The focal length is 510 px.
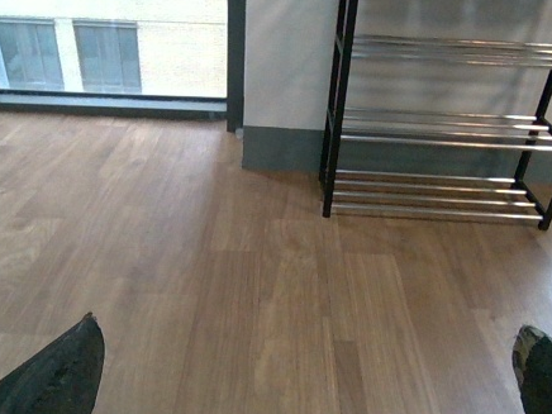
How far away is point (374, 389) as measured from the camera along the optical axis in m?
0.70

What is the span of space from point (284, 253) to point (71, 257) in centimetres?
41.2

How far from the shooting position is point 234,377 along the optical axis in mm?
711

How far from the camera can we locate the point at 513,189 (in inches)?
47.53

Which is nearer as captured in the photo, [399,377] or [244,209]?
[399,377]

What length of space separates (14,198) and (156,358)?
669 millimetres

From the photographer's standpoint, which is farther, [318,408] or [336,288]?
[336,288]

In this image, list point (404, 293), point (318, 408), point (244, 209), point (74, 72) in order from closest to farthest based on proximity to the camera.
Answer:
point (318, 408), point (404, 293), point (244, 209), point (74, 72)

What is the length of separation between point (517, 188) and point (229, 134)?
79.6 cm

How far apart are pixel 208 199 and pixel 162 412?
59.0 centimetres

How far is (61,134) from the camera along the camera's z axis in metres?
1.52

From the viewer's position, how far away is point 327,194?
42.99 inches

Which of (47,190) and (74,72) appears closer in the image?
(47,190)

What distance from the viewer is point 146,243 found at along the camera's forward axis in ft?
3.31

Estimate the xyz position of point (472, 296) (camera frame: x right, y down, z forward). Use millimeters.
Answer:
(340, 156, 876)

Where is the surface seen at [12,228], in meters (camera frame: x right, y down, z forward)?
(-0.565, 0.046, 1.056)

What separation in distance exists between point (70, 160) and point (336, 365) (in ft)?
3.18

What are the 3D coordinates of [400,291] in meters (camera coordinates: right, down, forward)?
(0.218, 0.149, 0.885)

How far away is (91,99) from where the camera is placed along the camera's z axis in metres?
1.71

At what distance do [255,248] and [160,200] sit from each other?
0.979ft

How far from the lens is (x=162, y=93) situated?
1.73 m

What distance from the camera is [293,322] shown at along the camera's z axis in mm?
812

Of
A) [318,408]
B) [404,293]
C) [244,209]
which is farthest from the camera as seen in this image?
[244,209]
